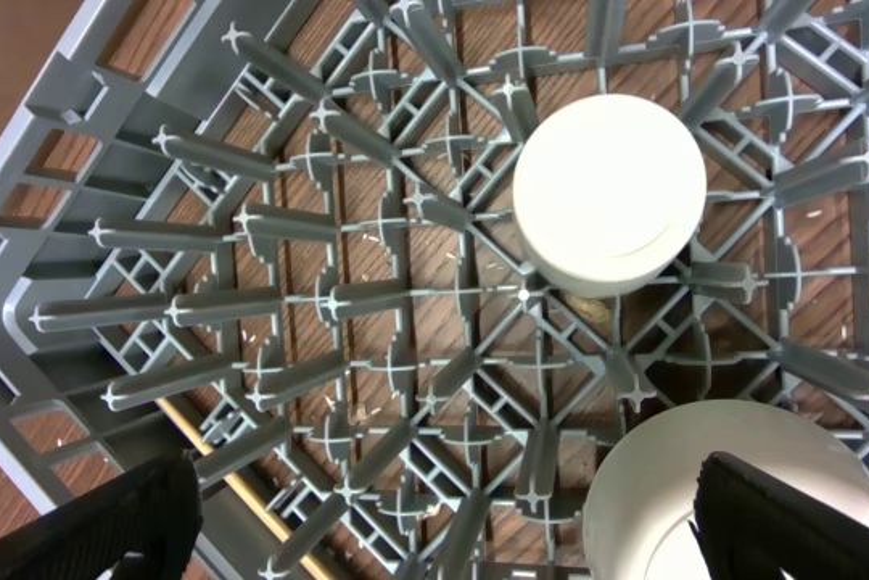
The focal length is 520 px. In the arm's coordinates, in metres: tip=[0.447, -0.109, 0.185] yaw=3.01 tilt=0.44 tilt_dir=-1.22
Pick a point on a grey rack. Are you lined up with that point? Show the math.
Grey rack: at (37, 353)
Where the gripper would land: (520, 341)
Offset right in the picture ≈ -0.268 m
Offset up in the picture ≈ -0.012 m
Picture right, in the arm's axes = (cos(yaw), sin(yaw)) = (cos(3.01), sin(3.01)) = (-0.991, 0.131)
Picture up, in the arm's axes = (-sin(yaw), cos(yaw)) = (-0.131, -0.991)
Move = offset right · picture right + offset up · picture up = -0.268 · (-0.991, 0.131) + (-0.012) · (-0.131, -0.991) = (0.267, -0.023) m
Goal = tip + move = (0.447, -0.109) + (0.267, -0.023) = (0.714, -0.132) m
Length of the move = √(0.267² + (-0.023)²) = 0.268 m
Lined up (within 0.02 m)? 0.268 ≥ 0.02, so no
